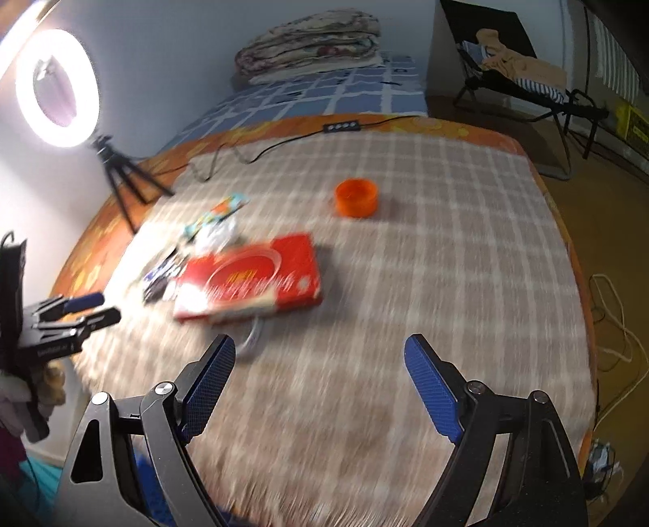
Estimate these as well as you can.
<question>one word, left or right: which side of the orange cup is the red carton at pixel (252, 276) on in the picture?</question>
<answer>left</answer>
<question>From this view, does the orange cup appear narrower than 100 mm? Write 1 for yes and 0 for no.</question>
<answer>1</answer>
